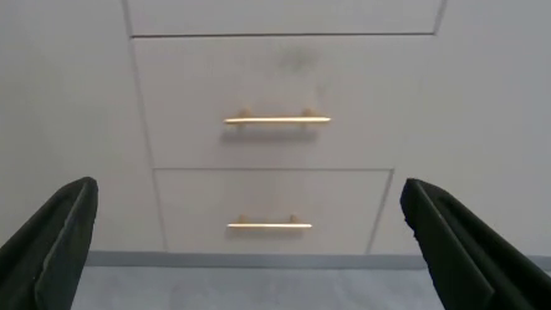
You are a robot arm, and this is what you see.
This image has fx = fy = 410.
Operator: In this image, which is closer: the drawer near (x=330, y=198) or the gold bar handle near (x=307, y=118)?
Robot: the gold bar handle
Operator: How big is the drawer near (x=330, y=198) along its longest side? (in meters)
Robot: approx. 0.423 m
